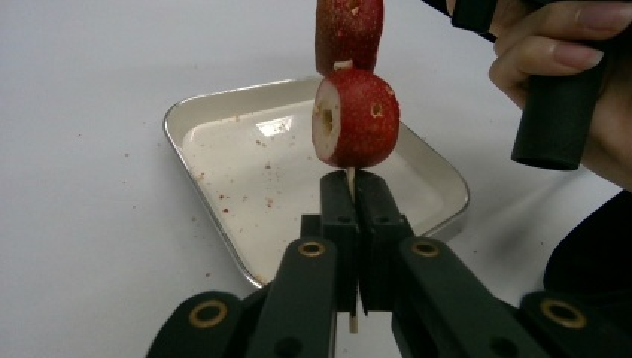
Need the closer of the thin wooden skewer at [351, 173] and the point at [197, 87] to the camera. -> The thin wooden skewer at [351, 173]
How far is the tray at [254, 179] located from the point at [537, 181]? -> 22.1 cm
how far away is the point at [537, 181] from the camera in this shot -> 25.4 cm
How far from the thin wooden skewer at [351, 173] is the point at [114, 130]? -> 17.0 cm
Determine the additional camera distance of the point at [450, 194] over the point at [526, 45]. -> 7.7 cm
